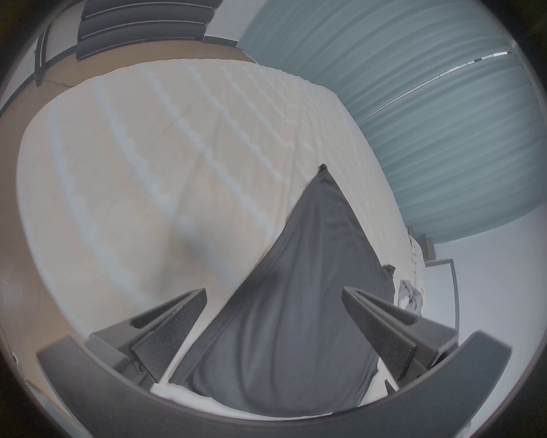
Pixel [236, 234] is at a depth of 6 in.
Going straight from pixel [197, 223] to pixel [215, 211] covers 1 in.
The depth of pixel [344, 167] is 16 in.
Out of pixel [215, 211] and pixel [367, 114], closest to the camera is pixel [215, 211].
